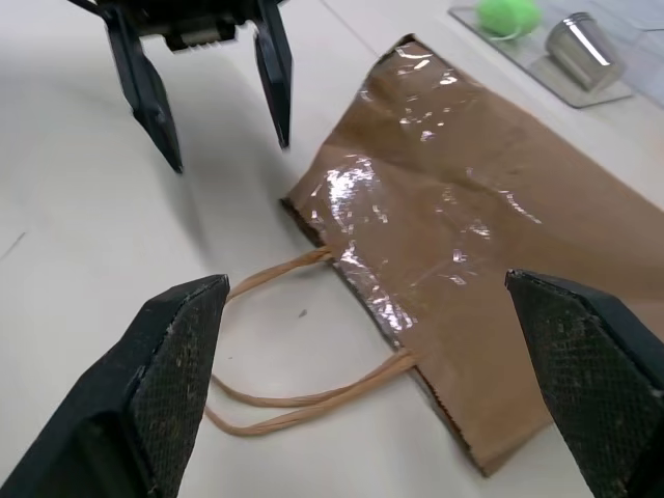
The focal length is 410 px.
the point at (297, 298) camera range ... 21.6 cm
deeper object, the point at (469, 228) vs the point at (512, 85) ... the point at (512, 85)
depth at the point at (418, 247) ... 23.4 cm
viewer distance to the point at (369, 323) ... 21.7 cm
